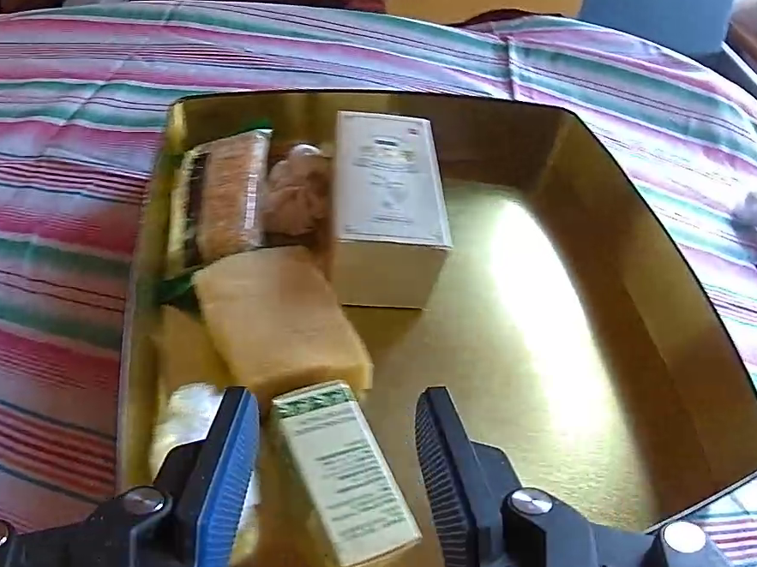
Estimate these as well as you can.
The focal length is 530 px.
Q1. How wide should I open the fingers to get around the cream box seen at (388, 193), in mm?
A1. Roughly 54 mm.

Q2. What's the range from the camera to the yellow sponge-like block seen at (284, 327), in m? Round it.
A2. Roughly 0.22 m.

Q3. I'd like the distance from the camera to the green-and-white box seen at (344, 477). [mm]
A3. Roughly 176 mm.

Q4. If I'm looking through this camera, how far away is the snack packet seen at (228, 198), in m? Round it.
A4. Roughly 0.27 m.

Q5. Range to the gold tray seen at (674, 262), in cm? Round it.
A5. Roughly 25 cm.

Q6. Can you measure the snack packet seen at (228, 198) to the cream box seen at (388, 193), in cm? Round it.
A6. Roughly 8 cm.

